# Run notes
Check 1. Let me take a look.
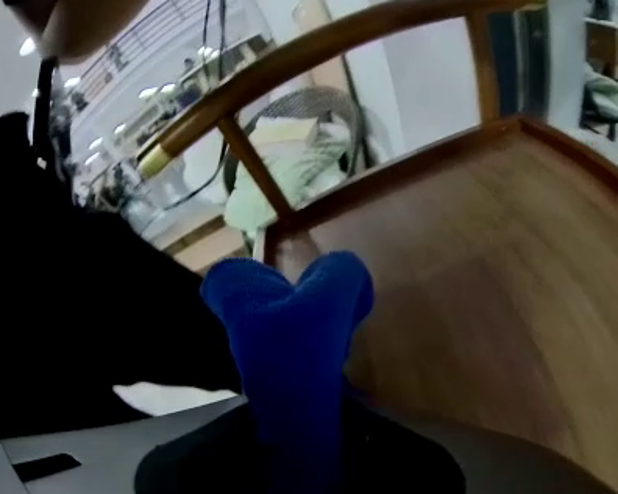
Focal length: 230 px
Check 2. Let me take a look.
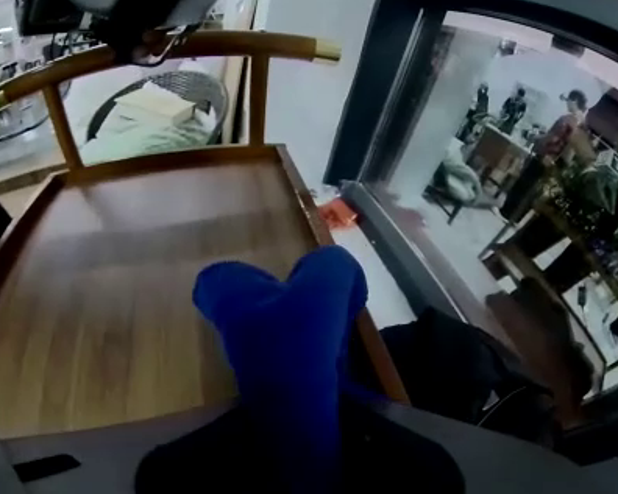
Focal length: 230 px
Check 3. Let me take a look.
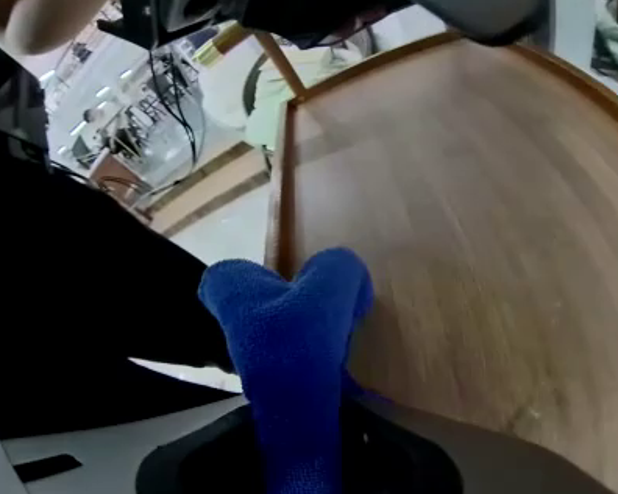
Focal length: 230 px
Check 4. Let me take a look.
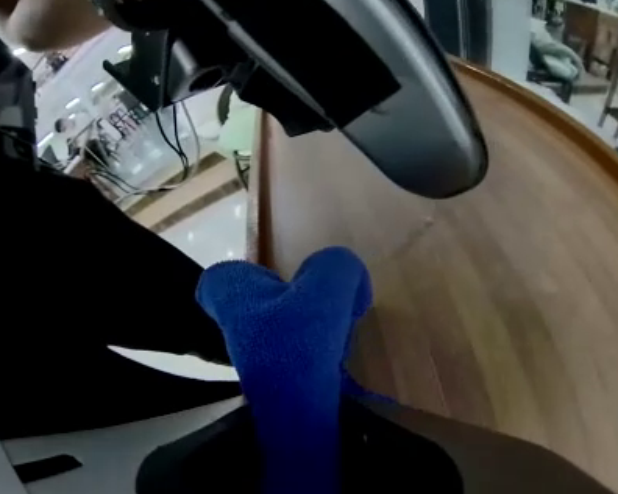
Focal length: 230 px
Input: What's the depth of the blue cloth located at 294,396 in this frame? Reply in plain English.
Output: The blue cloth located at 294,396 sits about 72 mm away.
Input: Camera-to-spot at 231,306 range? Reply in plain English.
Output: Approximately 91 mm.
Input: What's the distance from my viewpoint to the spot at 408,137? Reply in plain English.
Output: It's 54 mm away.
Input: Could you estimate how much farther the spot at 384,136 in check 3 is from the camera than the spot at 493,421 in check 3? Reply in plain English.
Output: About 130 mm further away.
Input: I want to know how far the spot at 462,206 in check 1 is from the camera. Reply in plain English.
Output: 160 mm, roughly.
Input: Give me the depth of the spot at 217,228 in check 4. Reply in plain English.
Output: The spot at 217,228 in check 4 sits about 1425 mm away.
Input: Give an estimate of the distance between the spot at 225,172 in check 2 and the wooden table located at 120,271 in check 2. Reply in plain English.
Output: The distance is about 153 mm.
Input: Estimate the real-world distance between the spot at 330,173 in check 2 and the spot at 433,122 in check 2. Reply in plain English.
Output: About 409 mm, straight-line.
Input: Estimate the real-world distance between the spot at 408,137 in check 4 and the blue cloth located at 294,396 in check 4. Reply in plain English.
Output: That's roughly 86 mm.
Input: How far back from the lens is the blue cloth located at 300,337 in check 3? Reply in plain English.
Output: I'd estimate 80 mm.
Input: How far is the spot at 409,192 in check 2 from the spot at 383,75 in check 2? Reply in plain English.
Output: Somewhere around 515 mm.
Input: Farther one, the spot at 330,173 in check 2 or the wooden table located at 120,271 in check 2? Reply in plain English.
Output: The spot at 330,173 in check 2.
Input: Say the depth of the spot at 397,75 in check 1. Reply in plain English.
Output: The camera is 474 mm from the spot at 397,75 in check 1.
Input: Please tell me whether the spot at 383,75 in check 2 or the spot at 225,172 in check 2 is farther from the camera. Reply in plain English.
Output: That would be the spot at 383,75 in check 2.
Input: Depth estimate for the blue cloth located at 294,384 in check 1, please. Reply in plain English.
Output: 74 mm from the camera.
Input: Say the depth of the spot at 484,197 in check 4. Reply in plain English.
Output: 140 mm, roughly.
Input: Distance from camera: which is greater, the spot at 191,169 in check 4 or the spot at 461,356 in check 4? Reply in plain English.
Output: It's the spot at 191,169 in check 4.
